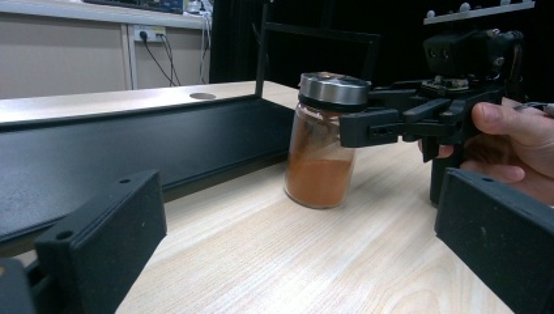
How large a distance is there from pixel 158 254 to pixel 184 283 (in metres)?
0.030

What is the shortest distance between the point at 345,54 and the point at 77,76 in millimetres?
1293

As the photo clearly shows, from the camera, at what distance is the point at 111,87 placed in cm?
152.9

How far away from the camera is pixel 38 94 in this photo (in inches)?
51.89

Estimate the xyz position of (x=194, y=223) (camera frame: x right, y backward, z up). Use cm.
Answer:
(-6.3, -21.7, -5.0)

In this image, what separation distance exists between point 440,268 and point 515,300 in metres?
0.161

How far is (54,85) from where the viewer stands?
134.4 cm

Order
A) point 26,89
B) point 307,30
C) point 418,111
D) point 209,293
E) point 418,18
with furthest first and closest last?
point 26,89 → point 418,18 → point 307,30 → point 418,111 → point 209,293

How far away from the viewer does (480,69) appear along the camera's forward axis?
244mm

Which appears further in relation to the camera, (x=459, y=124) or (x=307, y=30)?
(x=307, y=30)

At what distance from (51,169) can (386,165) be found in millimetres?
360

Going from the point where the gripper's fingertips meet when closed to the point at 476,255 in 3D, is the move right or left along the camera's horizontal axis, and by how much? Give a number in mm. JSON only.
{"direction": "right", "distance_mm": 44}

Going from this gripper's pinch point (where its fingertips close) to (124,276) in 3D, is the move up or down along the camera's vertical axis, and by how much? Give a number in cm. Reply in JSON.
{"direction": "down", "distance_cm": 2.2}

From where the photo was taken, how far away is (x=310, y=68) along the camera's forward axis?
51.76 inches

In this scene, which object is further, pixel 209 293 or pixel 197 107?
pixel 197 107

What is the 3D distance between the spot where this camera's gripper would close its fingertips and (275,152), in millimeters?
203

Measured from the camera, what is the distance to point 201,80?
1.875m

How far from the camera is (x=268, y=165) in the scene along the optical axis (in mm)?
323

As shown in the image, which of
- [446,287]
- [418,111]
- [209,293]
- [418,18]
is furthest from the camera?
[418,18]

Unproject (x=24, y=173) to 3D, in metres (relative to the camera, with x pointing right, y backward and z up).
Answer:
(-0.212, -0.236, -0.013)

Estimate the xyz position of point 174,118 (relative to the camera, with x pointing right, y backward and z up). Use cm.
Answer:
(-14.3, -39.4, 5.4)

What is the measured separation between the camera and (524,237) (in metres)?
0.062

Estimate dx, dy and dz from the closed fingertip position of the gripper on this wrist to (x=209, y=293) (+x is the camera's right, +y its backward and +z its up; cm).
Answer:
(-4.8, -4.8, -7.0)

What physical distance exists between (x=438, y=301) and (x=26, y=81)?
1.698 m

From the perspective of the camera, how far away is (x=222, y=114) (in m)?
0.433

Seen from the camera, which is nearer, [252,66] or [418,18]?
[418,18]

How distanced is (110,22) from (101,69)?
23.8 cm
